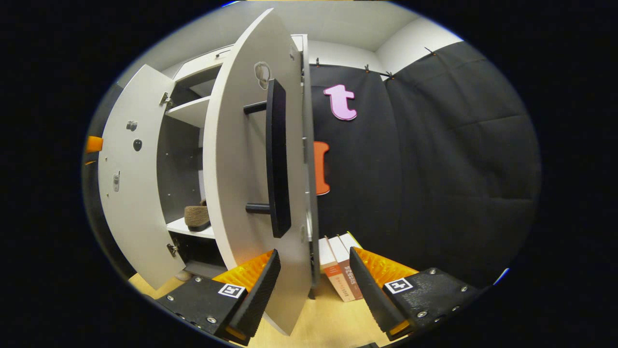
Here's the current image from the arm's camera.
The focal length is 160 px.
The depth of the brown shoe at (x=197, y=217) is 34.2 cm.
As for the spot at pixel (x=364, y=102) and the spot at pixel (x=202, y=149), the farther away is the spot at pixel (x=364, y=102).
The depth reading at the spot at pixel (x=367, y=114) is 87.6 cm.
